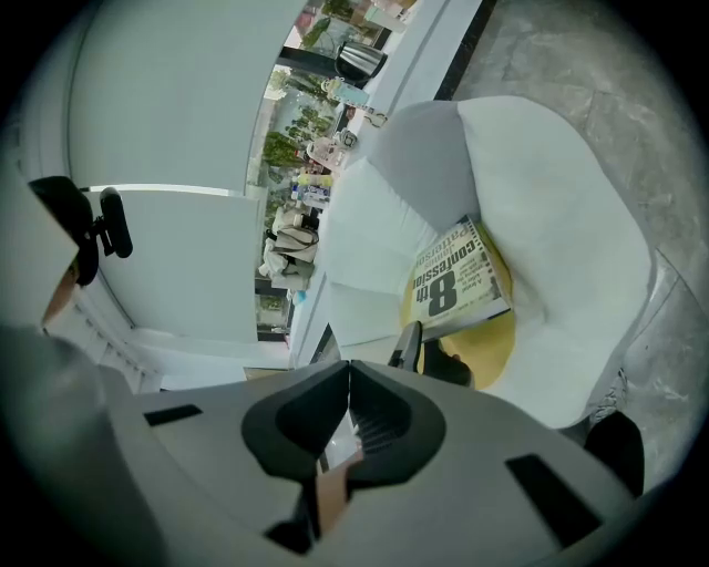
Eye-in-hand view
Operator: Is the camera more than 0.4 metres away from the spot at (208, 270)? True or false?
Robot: True.
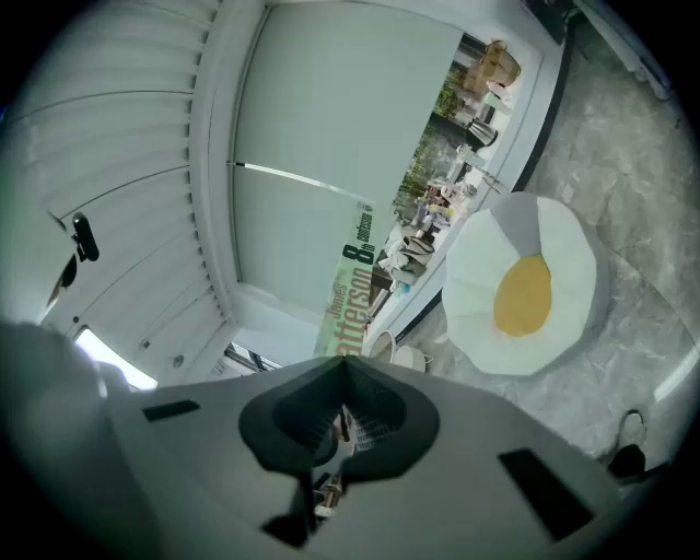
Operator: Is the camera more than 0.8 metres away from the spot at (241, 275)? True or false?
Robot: True.
